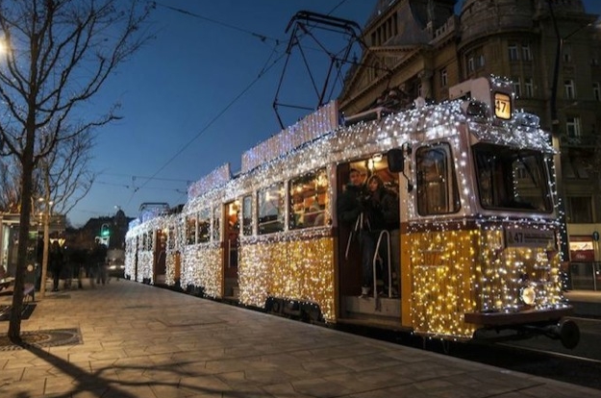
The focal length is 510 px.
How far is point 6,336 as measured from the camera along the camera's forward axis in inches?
278

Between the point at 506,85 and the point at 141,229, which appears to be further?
the point at 141,229

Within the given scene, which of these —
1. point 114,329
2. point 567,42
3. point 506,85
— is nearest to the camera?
point 506,85

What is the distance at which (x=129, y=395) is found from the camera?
14.1 feet

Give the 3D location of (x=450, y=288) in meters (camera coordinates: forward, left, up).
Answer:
(5.78, -1.69, -1.02)

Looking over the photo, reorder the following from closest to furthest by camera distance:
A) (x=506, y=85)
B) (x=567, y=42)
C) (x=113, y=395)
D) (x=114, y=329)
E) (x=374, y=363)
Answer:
(x=113, y=395) → (x=374, y=363) → (x=506, y=85) → (x=114, y=329) → (x=567, y=42)

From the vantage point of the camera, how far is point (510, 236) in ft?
19.2

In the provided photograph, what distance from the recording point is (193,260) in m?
15.1

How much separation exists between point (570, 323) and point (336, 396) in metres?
3.16

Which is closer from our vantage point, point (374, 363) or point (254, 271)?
point (374, 363)

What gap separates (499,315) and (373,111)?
133 inches

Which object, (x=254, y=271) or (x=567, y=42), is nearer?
(x=254, y=271)

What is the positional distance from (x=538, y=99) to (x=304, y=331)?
31.7 metres

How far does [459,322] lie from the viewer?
5.67 metres

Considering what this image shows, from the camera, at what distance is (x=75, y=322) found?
28.8 ft

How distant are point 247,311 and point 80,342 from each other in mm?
3591

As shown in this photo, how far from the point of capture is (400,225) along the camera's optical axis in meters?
6.49

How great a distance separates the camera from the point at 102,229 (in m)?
28.9

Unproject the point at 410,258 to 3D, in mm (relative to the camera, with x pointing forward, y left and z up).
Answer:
(6291, -1346, -726)

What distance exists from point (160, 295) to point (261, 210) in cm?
576

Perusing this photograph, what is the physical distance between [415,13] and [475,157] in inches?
1525

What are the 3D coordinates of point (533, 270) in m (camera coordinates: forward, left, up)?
(5.98, -2.72, -0.84)

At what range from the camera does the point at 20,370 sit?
17.1 ft
